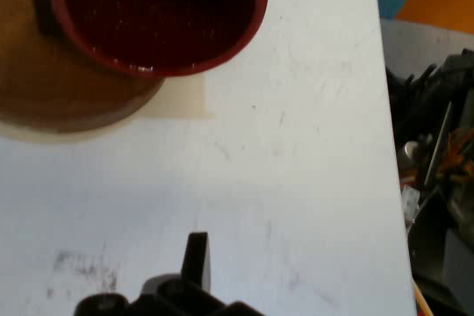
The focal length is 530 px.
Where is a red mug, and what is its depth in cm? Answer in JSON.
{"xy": [146, 22], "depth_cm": 29.7}
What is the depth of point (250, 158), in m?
0.32
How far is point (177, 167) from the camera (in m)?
0.31
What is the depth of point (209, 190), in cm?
30.8
